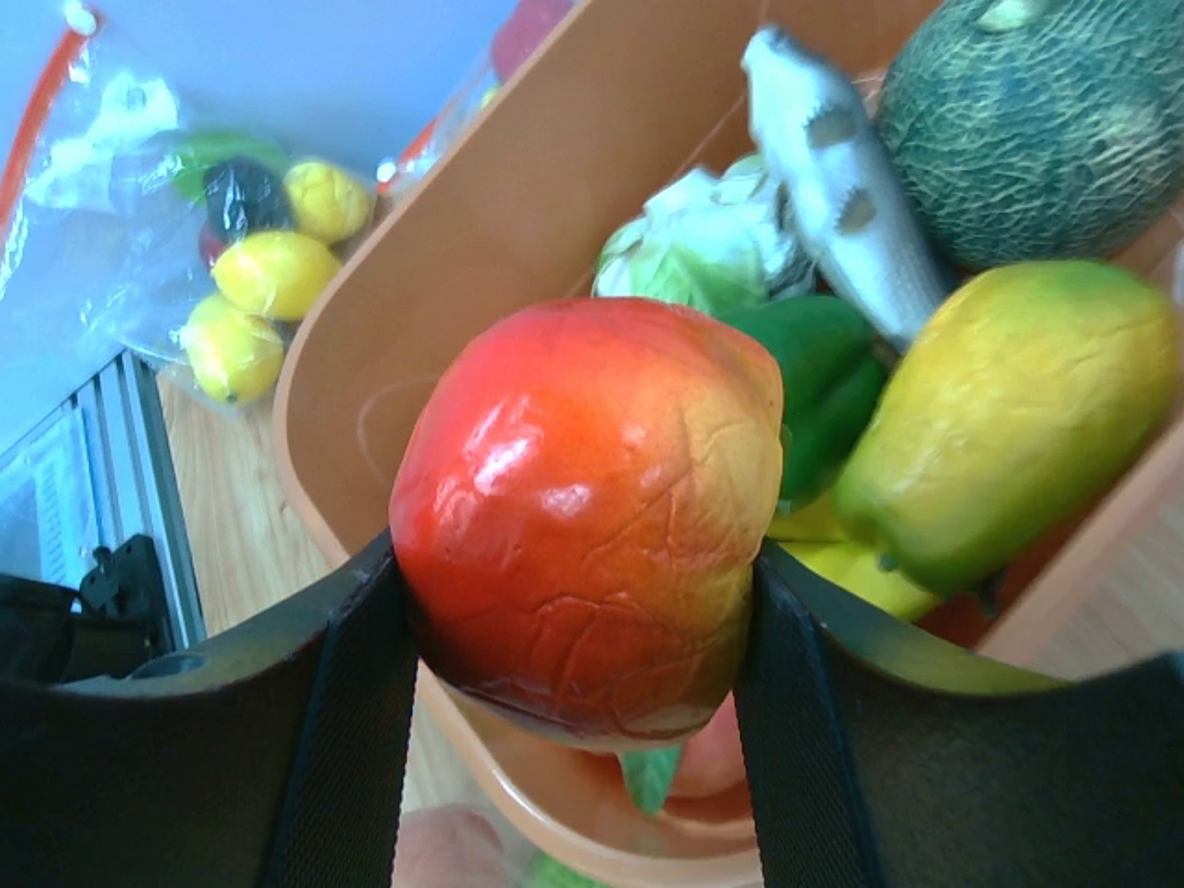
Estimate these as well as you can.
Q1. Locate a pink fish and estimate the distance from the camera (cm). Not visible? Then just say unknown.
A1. unknown

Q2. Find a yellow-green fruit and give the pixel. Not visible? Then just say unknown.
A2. x=1009, y=426

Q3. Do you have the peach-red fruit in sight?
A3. yes

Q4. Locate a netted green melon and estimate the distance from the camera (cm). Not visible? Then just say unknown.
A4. x=1046, y=121, 24 cm

